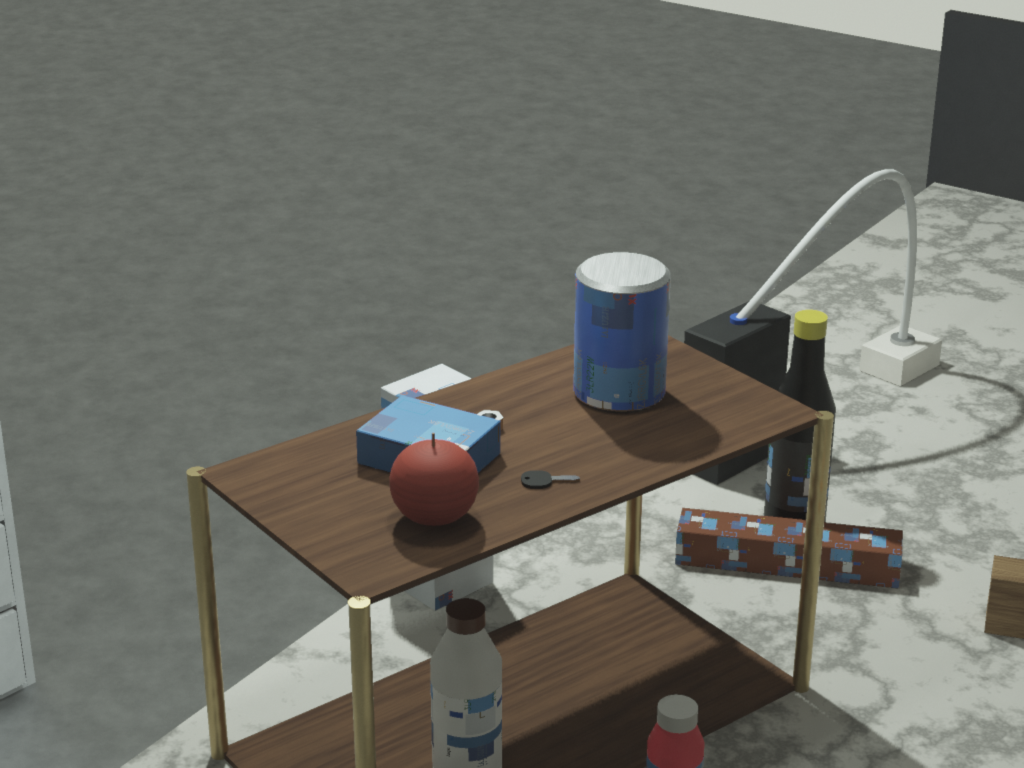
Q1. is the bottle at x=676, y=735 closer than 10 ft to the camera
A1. yes

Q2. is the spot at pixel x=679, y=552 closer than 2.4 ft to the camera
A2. no

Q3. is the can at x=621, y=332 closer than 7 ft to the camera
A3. yes

